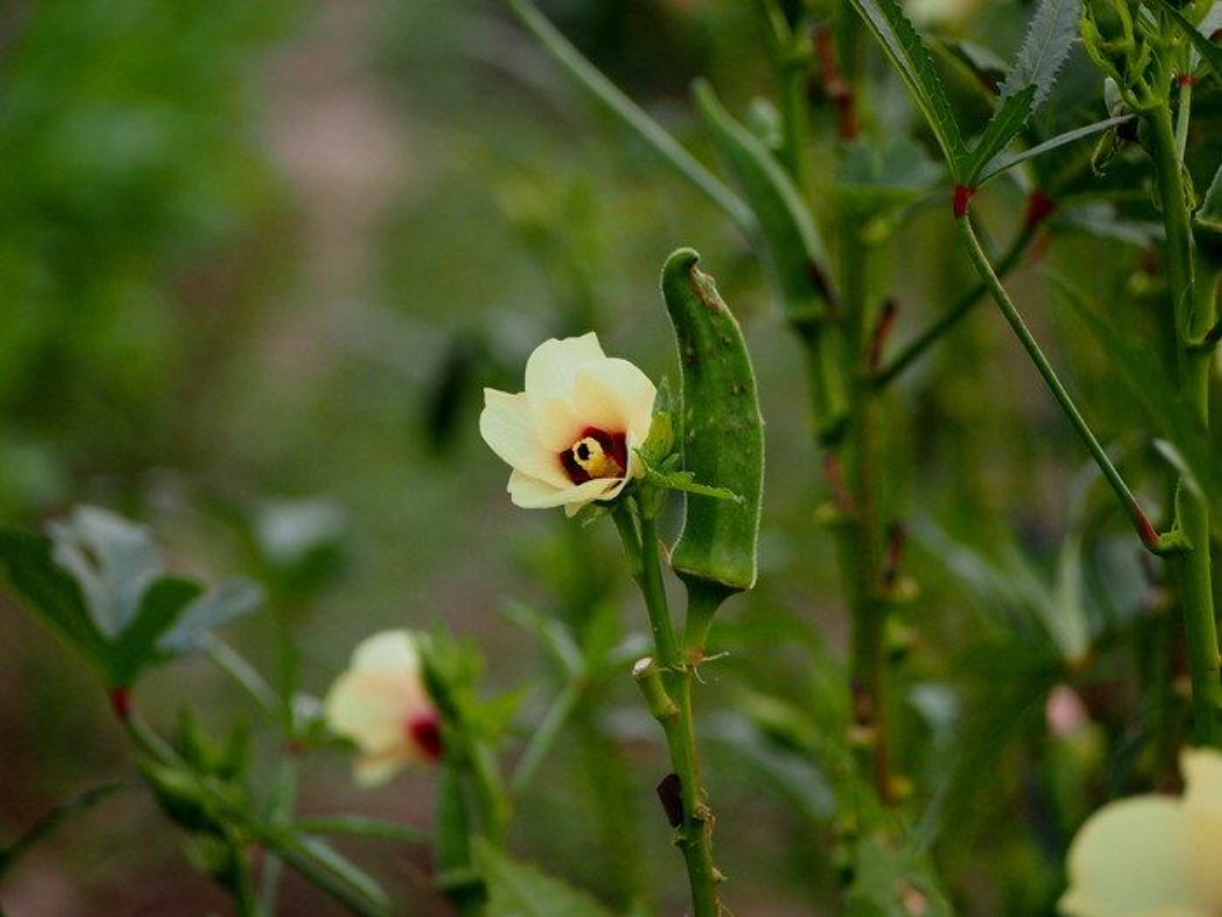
**distance the spot at (809, 292) and the spot at (1074, 179)
a: 0.283 metres
b: 0.162 metres
c: 0.493 metres
d: 0.093 metres**
b

**Quick one: depth of the green okra pod @ (714, 430)?
a: 0.796 metres
b: 1.161 metres
c: 0.546 metres**
a

**Find how much deeper the spot at (809, 292) is than the pale yellow petal @ (557, 495) in this image.
a: 0.166 metres
b: 0.099 metres
c: 0.059 metres
d: 0.276 metres**
d

**I need to know: is the white flower petal @ (519, 435) nearer the camera than the spot at (1074, 179) is?
a: No
b: Yes**
b

**Which is at a greater distance from the camera, the okra flower @ (569, 425) or the spot at (98, 638)?
a: the spot at (98, 638)
b: the okra flower @ (569, 425)**
a

**If I'm looking through this camera, how far away is the spot at (1187, 254)?
a: 2.532 metres
b: 4.637 metres
c: 0.755 metres
d: 1.382 metres**
c

**Not the pixel distance, the real one: how far is the pale yellow petal @ (557, 495) from the okra flower @ (569, 425)?
a: 0.039 metres
b: 0.067 metres**
a

